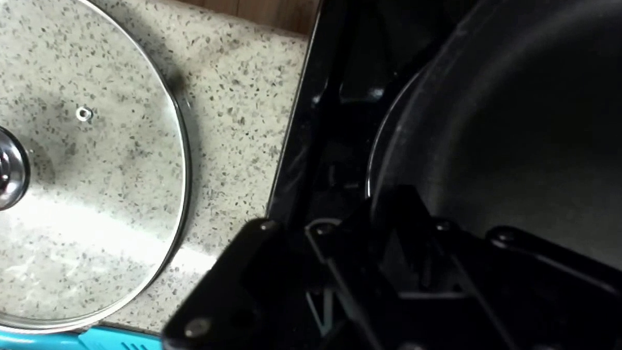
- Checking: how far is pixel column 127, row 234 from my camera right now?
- ~11.6 in
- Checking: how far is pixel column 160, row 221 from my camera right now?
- ~11.4 in
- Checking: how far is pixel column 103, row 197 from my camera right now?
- ~11.5 in
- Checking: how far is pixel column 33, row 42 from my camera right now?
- ~11.1 in
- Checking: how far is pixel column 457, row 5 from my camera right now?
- ~8.1 in
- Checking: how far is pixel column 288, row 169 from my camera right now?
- ~8.6 in
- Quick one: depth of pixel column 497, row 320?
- ~3.1 in
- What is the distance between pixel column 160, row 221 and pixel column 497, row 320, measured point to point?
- ~10.3 in
